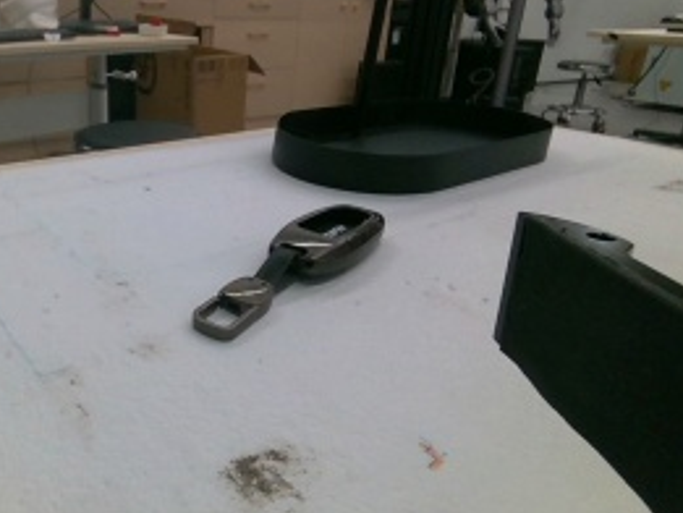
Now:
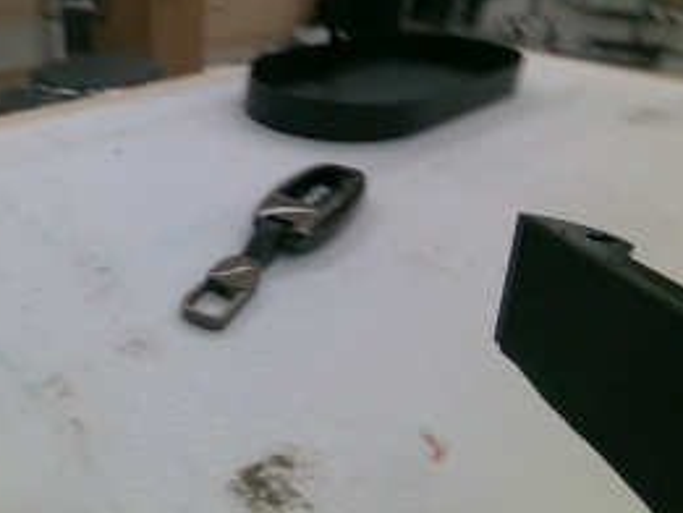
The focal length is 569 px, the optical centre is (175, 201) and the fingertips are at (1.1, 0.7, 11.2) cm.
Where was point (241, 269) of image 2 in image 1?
[254, 292]
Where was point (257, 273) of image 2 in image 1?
[269, 296]
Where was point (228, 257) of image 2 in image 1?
[241, 278]
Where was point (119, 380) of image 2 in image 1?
[126, 376]
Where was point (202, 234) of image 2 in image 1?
[219, 260]
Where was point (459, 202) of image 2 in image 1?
[478, 249]
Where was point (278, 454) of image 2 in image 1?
[273, 449]
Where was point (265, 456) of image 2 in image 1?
[260, 450]
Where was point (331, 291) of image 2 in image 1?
[340, 316]
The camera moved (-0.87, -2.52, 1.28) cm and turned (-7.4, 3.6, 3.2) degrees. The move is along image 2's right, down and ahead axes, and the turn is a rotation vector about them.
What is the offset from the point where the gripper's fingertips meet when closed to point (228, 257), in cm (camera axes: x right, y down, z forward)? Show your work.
Same point in image 1: (241, 278)
Lens distortion: small
With the camera's turn undone = (241, 278) rotated by (7.4, -3.6, -3.2) degrees = (207, 201)
Parallax in y = 201 - 257 = -56 px
Pixels from centre = 201 - 201 = 0 px
Depth = (focal length × move down - pixels from centre × move ahead) / parallax = (569 × (-2.52) - 0 × 1.28) / (-56) = (-1433.88 - 0) / (-56) = -1433.88 / (-56) = 25.6 cm
Right of the camera = (x - centre x) × depth / focal length = (228 - 175) × 25.6 / 569 = 2.4 cm
Down from the camera = (y - centre y) × depth / focal length = (257 - 201) × 25.6 / 569 = 2.5 cm
Offset = (right, down, depth) - fingertips = (2.4, 2.5, 25.6) - (1.1, 0.7, 11.2) = (1.3, 1.8, 14.4) cm
Between the fingers? no
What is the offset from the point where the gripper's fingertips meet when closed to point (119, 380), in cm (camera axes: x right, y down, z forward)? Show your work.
Same point in image 1: (126, 376)
Lens distortion: small
With the camera's turn undone = (126, 376) rotated by (7.4, -3.6, -3.2) degrees = (99, 302)
Parallax in y = 302 - 380 = -78 px
Pixels from centre = 302 - 201 = 101 px
Depth = (focal length × move down - pixels from centre × move ahead) / parallax = (569 × (-2.52) - 101 × 1.28) / (-78) = (-1433.88 - 129.28) / (-78) = -1563.16 / (-78) = 20.0 cm
Right of the camera = (x - centre x) × depth / focal length = (119 - 175) × 20.0 / 569 = -2.0 cm
Down from the camera = (y - centre y) × depth / focal length = (380 - 201) × 20.0 / 569 = 6.3 cm
Offset = (right, down, depth) - fingertips = (-2.0, 6.3, 20.0) - (1.1, 0.7, 11.2) = (-3.1, 5.6, 8.8) cm
Between the fingers? no
